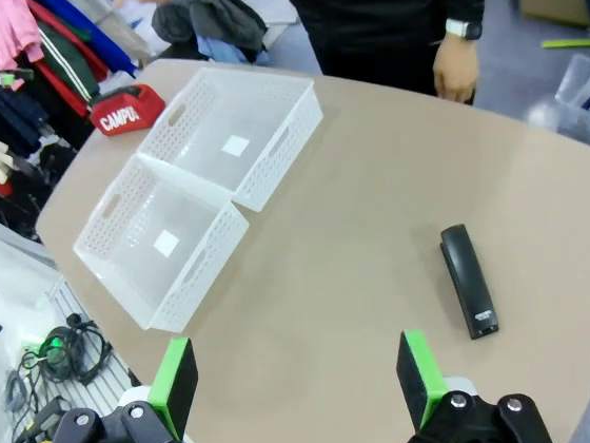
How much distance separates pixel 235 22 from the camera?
1961 millimetres

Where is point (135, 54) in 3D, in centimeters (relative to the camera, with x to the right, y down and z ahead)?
(-110.9, -117.7, 234.6)

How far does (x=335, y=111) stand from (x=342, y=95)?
0.035 meters

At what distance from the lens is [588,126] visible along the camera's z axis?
1.240 m

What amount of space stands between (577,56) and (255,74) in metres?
1.561

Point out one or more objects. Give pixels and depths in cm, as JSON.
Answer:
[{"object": "black stapler", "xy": [469, 281], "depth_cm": 36.0}]

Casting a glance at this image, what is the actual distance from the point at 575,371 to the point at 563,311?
68 millimetres

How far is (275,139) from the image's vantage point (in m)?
0.522

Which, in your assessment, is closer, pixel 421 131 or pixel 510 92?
pixel 421 131

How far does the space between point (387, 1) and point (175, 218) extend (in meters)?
0.545

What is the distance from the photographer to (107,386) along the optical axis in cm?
71.6

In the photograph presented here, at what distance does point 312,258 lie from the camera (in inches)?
19.51

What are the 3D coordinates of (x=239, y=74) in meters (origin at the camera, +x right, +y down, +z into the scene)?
(-0.097, -0.261, 0.641)

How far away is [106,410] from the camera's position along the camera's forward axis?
0.687 metres

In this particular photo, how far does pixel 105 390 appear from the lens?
0.713 metres

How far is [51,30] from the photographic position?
144.9cm

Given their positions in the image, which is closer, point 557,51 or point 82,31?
point 557,51

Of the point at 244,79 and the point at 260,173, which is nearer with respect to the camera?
the point at 260,173
